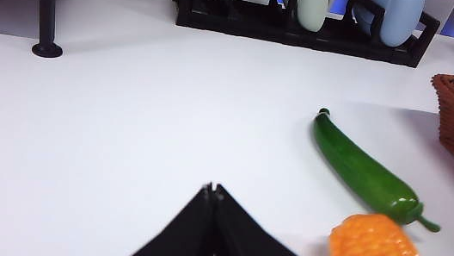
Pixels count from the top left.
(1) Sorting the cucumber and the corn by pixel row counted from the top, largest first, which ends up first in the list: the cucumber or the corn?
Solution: The corn
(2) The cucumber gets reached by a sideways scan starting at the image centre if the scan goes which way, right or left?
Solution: Right
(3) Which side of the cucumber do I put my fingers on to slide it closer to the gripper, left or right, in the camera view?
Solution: Right
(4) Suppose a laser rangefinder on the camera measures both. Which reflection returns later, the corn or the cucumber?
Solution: The cucumber
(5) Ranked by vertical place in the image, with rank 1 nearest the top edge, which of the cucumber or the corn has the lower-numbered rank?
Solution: The cucumber
